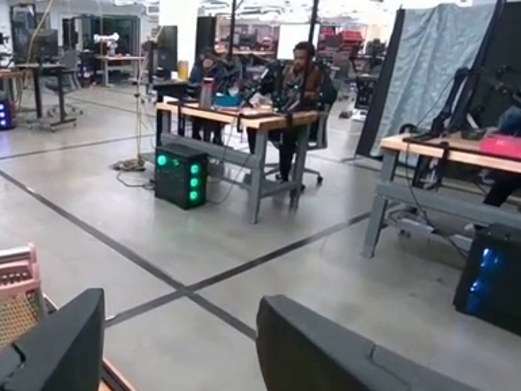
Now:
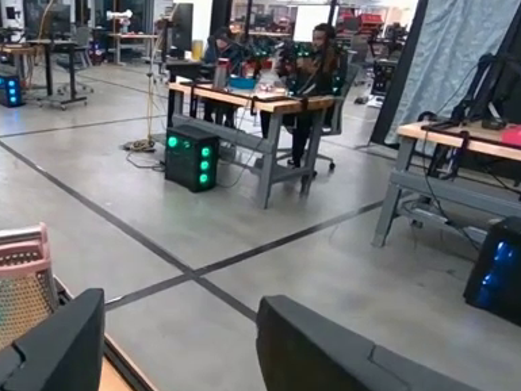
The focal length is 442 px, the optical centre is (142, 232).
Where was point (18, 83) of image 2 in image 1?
[7, 106]
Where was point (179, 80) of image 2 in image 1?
[166, 100]
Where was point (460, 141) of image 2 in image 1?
[441, 152]
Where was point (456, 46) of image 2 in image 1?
[433, 60]
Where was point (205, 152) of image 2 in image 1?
[194, 169]
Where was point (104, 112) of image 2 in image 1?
[94, 133]
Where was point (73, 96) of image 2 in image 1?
[63, 118]
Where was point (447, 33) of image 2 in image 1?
[424, 48]
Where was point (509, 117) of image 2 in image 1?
[486, 127]
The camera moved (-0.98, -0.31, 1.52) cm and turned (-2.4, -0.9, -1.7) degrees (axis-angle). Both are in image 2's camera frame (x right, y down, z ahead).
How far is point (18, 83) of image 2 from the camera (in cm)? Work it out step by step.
In image 1: (7, 106)
Lens distortion: small
With the camera's turn undone = (7, 106) rotated by (2.4, 0.9, 1.7) degrees = (17, 82)
Parallax in x = 17 − 18 = -1 px, too small to triangulate
Depth by eye ≈ 639.7 cm
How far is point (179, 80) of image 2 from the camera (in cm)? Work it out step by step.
In image 1: (166, 100)
Lens distortion: small
With the camera's turn undone = (166, 100) rotated by (2.4, 0.9, 1.7) degrees = (178, 80)
Parallax in x = 178 − 179 = -1 px, too small to triangulate
Depth by eye ≈ 378.6 cm
